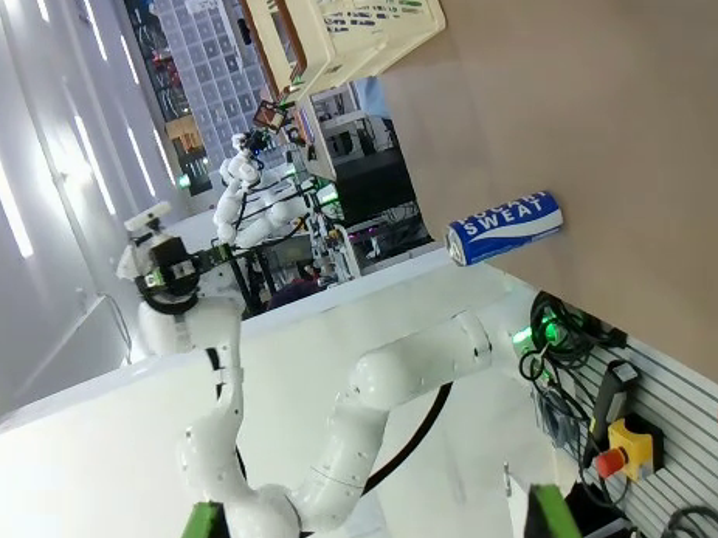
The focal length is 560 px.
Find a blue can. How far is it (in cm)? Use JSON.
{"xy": [526, 219], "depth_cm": 59.5}
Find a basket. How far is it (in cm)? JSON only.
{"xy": [337, 13], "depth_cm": 63.3}
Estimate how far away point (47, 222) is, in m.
3.317
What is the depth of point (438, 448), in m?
2.252
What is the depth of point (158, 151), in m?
6.645
